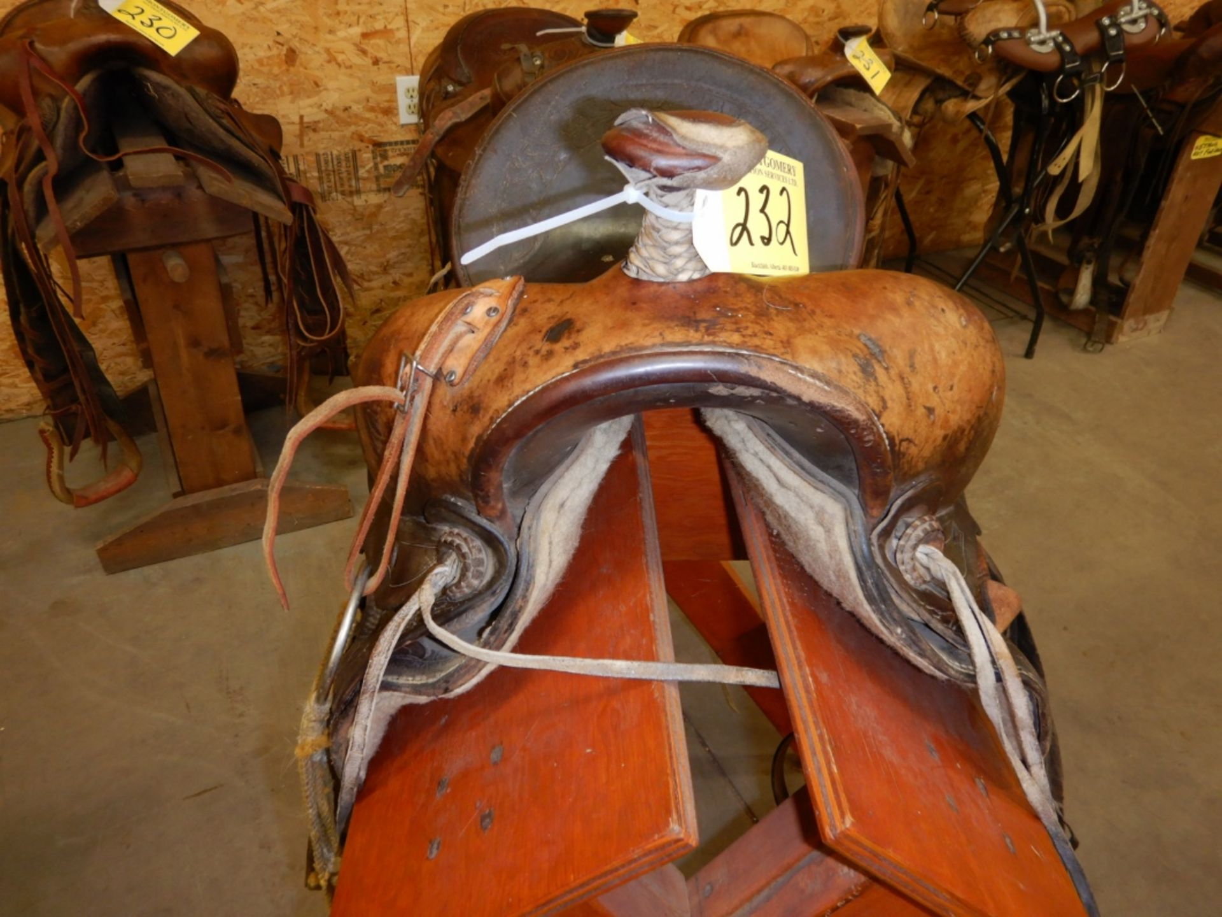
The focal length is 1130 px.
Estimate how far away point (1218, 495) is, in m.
2.16
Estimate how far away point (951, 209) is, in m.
3.16
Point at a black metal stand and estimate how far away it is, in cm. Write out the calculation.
Pixel: (1016, 208)
Edges: (1023, 355), (1040, 86)
Size in pixels = √((1040 - 1023)² + (355 - 86)²) = 270 px
Real size ≈ 60.5 cm
Distance from the camera = focal length × real size / size in pixels = 1130 × 60.5 / 270 = 253.2 cm
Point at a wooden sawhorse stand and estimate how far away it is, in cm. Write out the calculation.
Pixel: (184, 348)
Edges: (140, 123), (225, 546)
Size in pixels = √((225 - 140)² + (546 - 123)²) = 431 px
Real size ≈ 66.6 cm
Distance from the camera = focal length × real size / size in pixels = 1130 × 66.6 / 431 = 174.6 cm
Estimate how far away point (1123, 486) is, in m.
2.18
